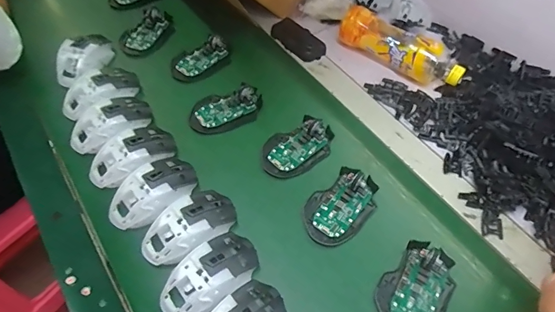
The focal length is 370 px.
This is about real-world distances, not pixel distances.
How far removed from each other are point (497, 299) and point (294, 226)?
25.2 centimetres

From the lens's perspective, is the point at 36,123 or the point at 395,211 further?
the point at 36,123

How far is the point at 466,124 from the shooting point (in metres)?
0.562

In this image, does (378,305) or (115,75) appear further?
(115,75)

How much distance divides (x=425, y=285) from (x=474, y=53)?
0.450m

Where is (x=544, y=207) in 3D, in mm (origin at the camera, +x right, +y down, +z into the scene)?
(345, 67, 476)

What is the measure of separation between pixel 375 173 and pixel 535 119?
244mm

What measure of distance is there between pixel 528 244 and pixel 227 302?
0.383 m

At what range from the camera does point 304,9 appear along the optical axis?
0.711 meters

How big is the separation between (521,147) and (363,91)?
0.787 ft

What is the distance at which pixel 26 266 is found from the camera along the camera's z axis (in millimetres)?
830

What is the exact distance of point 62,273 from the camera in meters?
0.427

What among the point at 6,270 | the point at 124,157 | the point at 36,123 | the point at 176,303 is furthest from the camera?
the point at 6,270

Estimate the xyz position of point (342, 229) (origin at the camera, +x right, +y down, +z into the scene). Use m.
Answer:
(0.083, 0.093, 0.468)

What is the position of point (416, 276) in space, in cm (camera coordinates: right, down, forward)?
(16.3, 14.2, 43.3)

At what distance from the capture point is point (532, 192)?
1.559 ft

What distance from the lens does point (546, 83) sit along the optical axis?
0.594 metres

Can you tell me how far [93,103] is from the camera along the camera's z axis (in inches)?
21.44

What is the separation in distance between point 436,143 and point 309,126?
7.65 inches

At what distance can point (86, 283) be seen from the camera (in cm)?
42.8

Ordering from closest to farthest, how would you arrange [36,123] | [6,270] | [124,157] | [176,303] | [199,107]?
[176,303] → [124,157] → [199,107] → [36,123] → [6,270]

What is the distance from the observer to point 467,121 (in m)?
0.565

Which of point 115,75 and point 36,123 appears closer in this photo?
point 115,75
